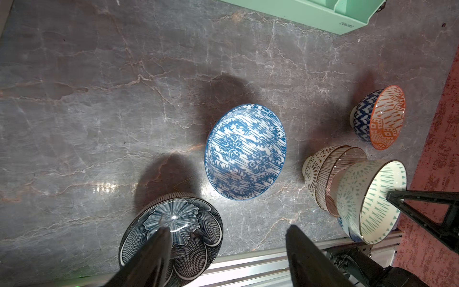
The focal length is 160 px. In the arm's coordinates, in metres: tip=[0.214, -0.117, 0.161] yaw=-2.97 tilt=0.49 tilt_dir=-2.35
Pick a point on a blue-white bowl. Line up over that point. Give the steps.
Blue-white bowl: at (246, 147)
Where the gripper would land: (186, 160)
Gap right in the image ≈ 0.092 m
Gap up in the image ≈ 0.011 m
Image right, in the arm's axes = (cos(yaw), sin(yaw)) = (cos(-2.97), sin(-2.97)) = (-0.985, -0.171)
Image up, in the arm's axes = (-sin(yaw), cos(yaw)) = (0.171, -0.985)
Move = gap right × image right + gap up × image up = 0.092 × (-0.985, -0.171) + 0.011 × (0.171, -0.985) = (-0.089, -0.027) m
Target = tip + move = (0.214, -0.117) + (-0.089, -0.027) = (0.125, -0.144) m
Distance to move = √((-0.089)² + (-0.027)²) = 0.093 m
Lined up already (within 0.02 m)? 0.093 ≥ 0.02, so no
